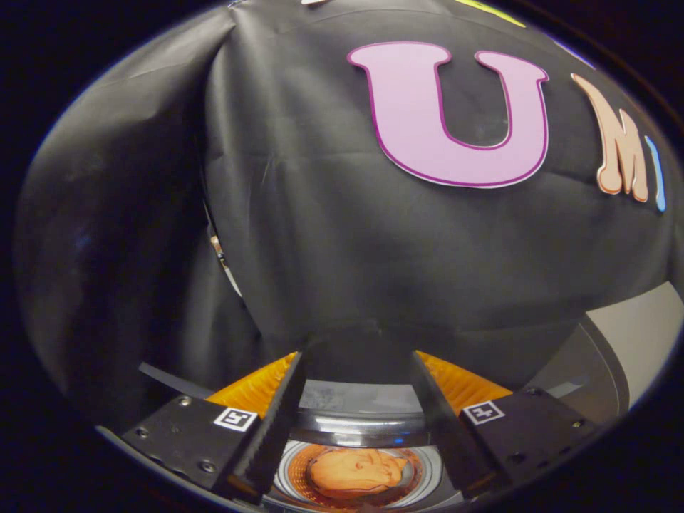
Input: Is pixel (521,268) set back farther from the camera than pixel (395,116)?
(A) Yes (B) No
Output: A
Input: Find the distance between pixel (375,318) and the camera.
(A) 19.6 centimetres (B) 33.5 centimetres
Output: B
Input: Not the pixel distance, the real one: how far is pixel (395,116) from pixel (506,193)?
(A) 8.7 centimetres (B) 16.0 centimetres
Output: B
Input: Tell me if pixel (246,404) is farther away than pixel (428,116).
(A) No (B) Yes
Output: A
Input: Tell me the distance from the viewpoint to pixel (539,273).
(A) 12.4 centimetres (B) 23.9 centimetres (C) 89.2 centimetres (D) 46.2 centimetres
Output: B
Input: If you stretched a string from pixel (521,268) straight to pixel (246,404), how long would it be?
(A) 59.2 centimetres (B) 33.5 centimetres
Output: B
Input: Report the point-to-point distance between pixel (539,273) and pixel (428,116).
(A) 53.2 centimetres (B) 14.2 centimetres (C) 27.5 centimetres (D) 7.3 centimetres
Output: C
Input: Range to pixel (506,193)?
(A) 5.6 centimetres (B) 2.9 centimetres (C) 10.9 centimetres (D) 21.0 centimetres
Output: D
